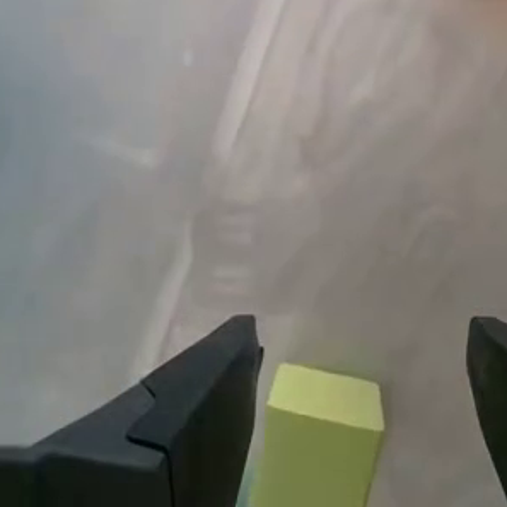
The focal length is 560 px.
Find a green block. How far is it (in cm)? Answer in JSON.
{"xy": [323, 408], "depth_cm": 13.7}
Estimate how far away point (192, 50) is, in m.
0.153
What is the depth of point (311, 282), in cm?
16.0
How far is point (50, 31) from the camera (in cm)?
15.5
